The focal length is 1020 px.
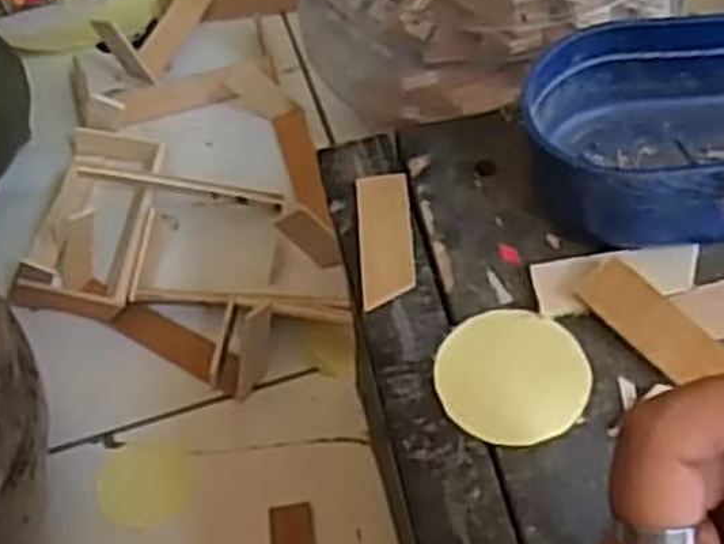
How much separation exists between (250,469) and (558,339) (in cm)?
25.9

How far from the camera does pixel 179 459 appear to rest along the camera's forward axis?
58.1 centimetres

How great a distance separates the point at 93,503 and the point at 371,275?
26.5 centimetres

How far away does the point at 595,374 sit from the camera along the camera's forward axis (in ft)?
1.19

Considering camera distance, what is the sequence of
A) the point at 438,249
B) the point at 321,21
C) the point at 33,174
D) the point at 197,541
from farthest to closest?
the point at 33,174
the point at 321,21
the point at 197,541
the point at 438,249

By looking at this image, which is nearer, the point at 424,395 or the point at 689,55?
the point at 424,395

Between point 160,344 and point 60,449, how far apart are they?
0.09 meters

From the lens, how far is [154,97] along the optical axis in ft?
2.41

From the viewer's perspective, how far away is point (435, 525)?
13.26 inches

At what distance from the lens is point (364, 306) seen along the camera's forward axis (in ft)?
1.27

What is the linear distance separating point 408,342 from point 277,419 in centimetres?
24.5

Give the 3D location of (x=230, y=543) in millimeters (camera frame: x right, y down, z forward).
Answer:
(-70, 144, 548)

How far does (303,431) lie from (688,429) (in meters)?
0.42

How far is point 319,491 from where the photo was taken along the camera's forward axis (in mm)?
569

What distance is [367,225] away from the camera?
16.10 inches

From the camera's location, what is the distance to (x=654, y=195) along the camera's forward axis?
1.183ft

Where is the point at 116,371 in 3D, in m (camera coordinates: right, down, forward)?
(-0.147, 0.060, 0.617)

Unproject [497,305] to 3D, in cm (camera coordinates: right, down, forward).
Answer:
(5.1, 1.3, 38.4)

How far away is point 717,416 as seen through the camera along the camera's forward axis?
200 mm

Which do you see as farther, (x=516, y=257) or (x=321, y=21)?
(x=321, y=21)

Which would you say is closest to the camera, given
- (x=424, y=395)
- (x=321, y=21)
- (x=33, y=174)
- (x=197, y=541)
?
(x=424, y=395)

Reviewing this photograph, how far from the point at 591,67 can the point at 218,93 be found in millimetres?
381

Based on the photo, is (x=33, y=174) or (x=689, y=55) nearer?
(x=689, y=55)
